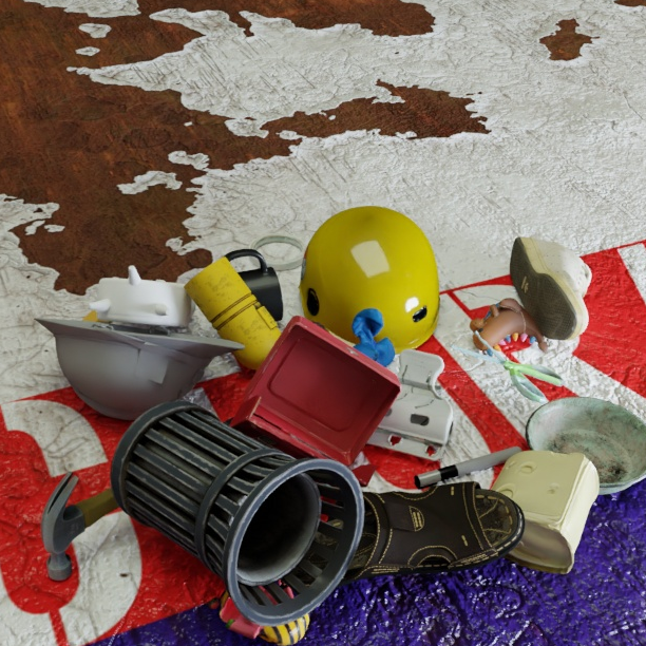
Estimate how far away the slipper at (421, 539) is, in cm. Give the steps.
Edges: (359, 541), (524, 519)
True size parallel to the image plane ≈ 17.3 cm
Size in the image = sqrt((524 - 359)^2 + (541 - 519)^2) = 166 px
Focal length ≈ 970 px
Distance = focal length * true size / size in the image = 970 * 17.3 / 166 = 101.1 cm
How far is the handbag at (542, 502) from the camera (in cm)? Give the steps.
Edges: (542, 450), (543, 571)
True size parallel to the image plane ≈ 13.4 cm
Size in the image = sqrt((543 - 542)^2 + (571 - 450)^2) = 121 px
Distance = focal length * true size / size in the image = 970 * 13.4 / 121 = 107.4 cm
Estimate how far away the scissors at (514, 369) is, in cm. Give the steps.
Edges: (455, 346), (561, 386)
True size parallel to the image plane ≈ 14.7 cm
Size in the image = sqrt((561 - 455)^2 + (386 - 346)^2) = 113 px
Distance = focal length * true size / size in the image = 970 * 14.7 / 113 = 126.2 cm
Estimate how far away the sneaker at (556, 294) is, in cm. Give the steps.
Edges: (550, 242), (550, 339)
True size parallel to the image plane ≈ 14.1 cm
Size in the image = 339 - 242 = 97 px
Distance = focal length * true size / size in the image = 970 * 14.1 / 97 = 141.0 cm
